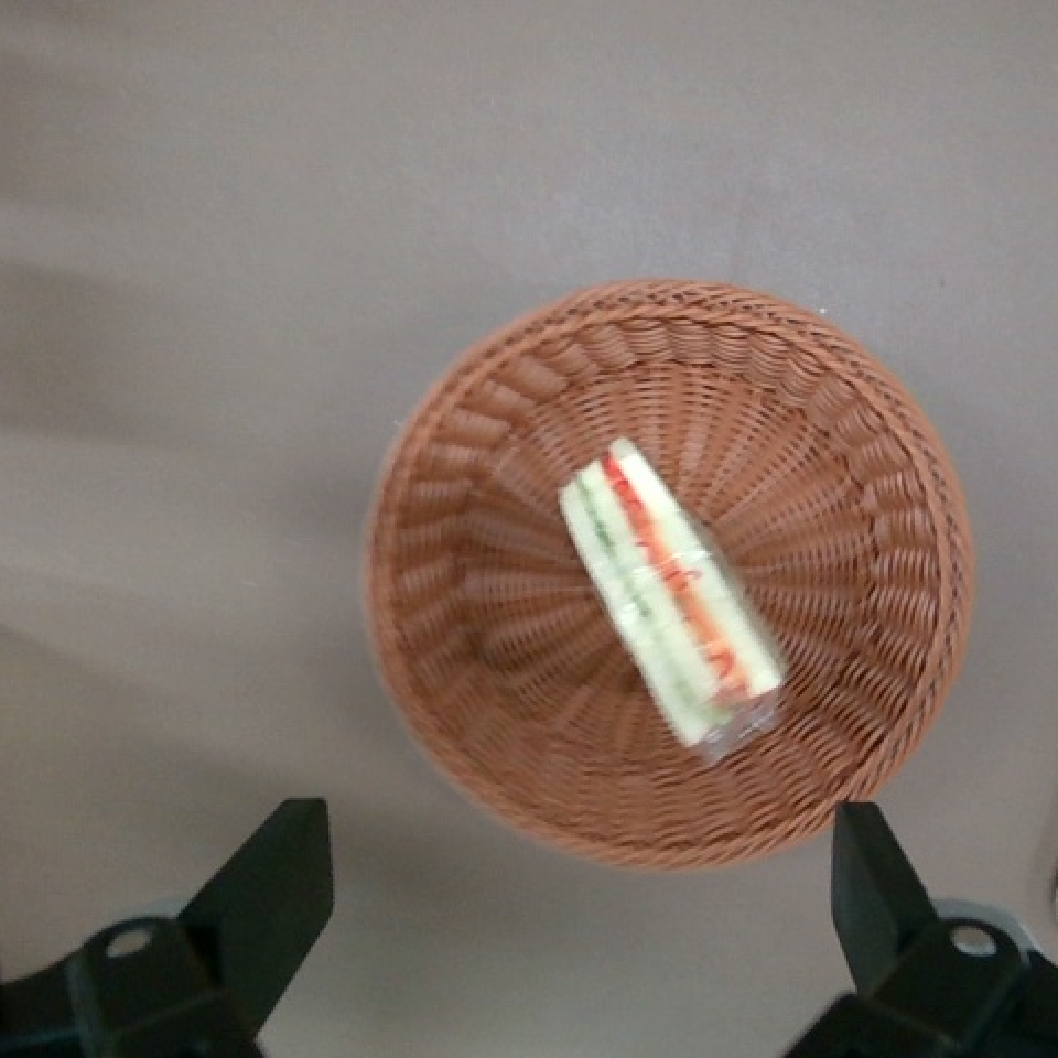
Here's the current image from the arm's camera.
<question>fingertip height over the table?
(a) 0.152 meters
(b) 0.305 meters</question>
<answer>b</answer>
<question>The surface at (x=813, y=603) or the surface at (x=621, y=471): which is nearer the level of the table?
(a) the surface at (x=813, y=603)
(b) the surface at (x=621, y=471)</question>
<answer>a</answer>
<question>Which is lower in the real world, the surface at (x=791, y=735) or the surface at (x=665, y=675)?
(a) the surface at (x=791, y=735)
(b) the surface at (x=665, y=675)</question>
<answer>a</answer>
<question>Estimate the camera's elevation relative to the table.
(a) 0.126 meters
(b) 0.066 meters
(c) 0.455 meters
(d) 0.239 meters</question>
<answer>c</answer>
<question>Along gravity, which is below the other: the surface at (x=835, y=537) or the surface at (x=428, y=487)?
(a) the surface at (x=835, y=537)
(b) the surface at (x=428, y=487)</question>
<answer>a</answer>
